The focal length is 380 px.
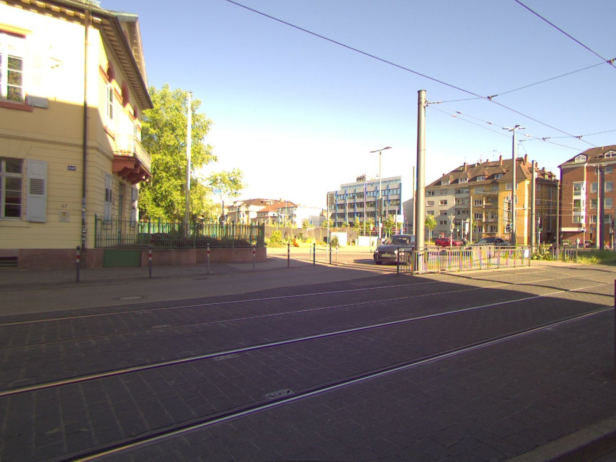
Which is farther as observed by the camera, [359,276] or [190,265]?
[190,265]

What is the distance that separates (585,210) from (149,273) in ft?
301

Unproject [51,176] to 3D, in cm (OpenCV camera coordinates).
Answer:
(-900, -184, 1331)

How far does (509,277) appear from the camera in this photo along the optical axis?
40.4 feet

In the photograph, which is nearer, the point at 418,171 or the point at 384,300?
the point at 384,300

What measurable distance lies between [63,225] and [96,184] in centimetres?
192

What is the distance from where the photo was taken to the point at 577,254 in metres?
24.9

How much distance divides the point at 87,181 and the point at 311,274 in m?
8.82

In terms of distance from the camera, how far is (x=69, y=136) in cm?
1352

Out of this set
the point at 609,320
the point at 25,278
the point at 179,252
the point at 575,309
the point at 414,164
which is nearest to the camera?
the point at 609,320

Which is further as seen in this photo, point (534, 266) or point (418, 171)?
point (534, 266)

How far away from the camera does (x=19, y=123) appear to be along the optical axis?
1281 centimetres

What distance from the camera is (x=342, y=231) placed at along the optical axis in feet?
185

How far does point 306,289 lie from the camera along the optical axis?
29.6 ft

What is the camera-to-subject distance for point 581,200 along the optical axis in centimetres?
7925

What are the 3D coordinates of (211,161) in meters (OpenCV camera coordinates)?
(-16.01, -10.97, 62.70)

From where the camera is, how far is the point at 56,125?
1335 cm

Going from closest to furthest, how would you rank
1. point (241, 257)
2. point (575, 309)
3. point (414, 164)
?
point (575, 309), point (414, 164), point (241, 257)

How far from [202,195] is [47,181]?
4581 centimetres

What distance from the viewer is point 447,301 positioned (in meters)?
7.73

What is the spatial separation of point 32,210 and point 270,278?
861 centimetres

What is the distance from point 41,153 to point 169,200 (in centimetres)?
4181

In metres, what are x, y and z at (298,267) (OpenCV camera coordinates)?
(-0.37, 1.43, 15.28)
